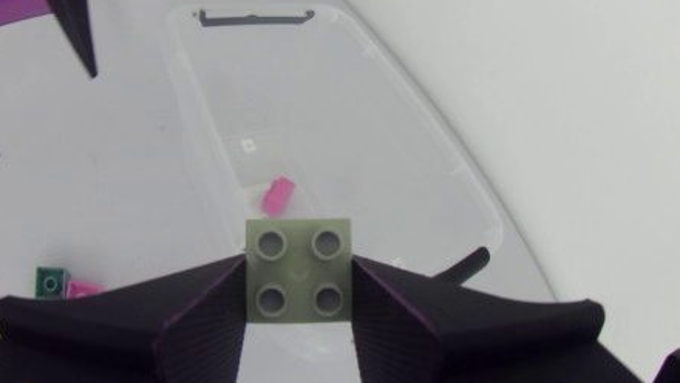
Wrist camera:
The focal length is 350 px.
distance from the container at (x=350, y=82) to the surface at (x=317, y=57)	2 inches
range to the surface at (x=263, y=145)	17 inches
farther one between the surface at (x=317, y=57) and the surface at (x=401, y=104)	the surface at (x=317, y=57)
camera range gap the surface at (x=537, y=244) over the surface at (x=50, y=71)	8 inches
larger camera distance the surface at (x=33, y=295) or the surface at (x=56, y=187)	the surface at (x=56, y=187)
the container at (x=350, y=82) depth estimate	13 inches
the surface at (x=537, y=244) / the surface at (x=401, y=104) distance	16 inches
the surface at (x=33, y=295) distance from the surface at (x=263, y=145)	13 inches
